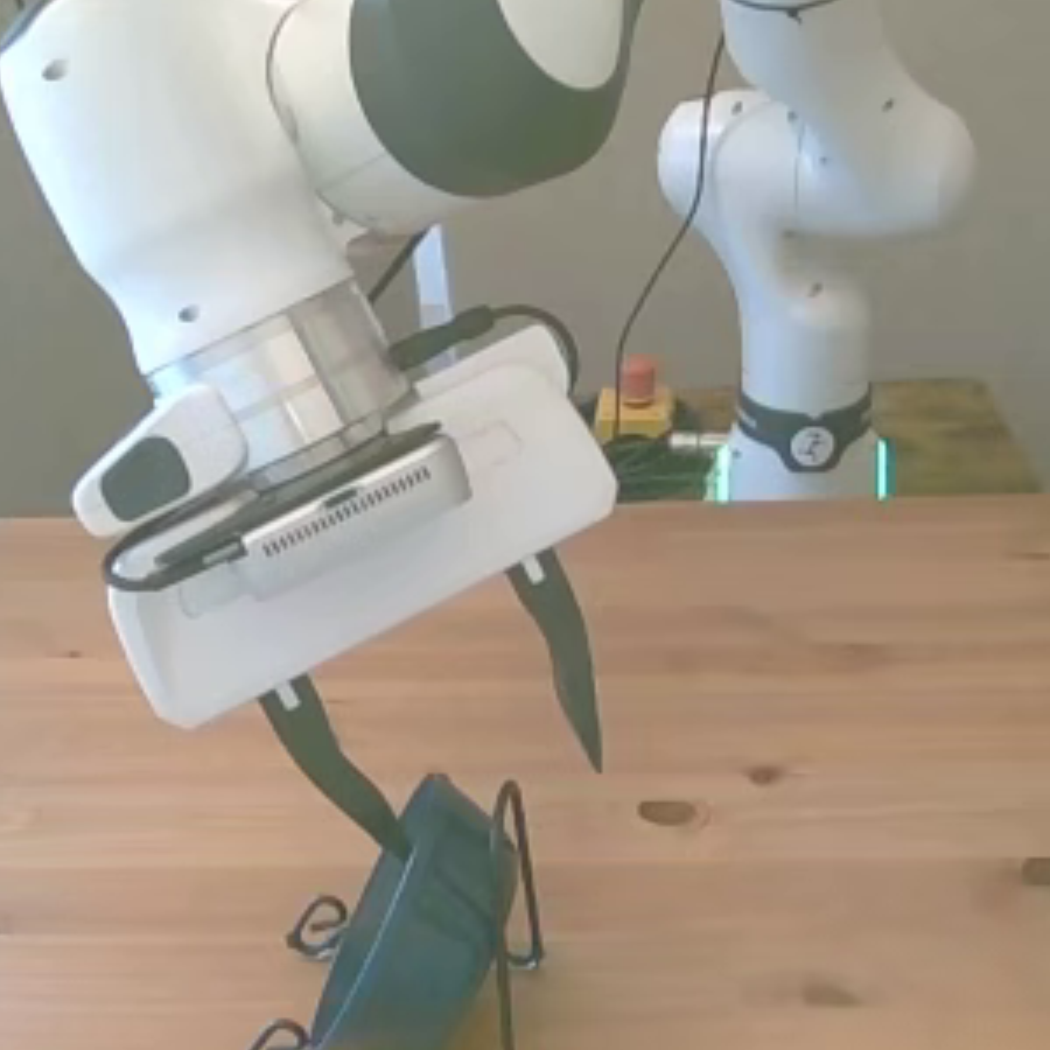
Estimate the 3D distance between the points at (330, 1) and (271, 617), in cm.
22.4
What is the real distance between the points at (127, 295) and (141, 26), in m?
0.089
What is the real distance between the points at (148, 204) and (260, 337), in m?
0.056
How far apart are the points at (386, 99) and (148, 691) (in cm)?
23.3
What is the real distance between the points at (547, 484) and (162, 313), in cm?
15.5
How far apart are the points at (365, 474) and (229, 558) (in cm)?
6.0
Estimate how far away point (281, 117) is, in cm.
50.8
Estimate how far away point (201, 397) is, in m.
0.483
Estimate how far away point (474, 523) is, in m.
0.536
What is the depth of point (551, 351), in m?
0.544
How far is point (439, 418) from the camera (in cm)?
52.4
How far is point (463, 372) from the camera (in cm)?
52.5
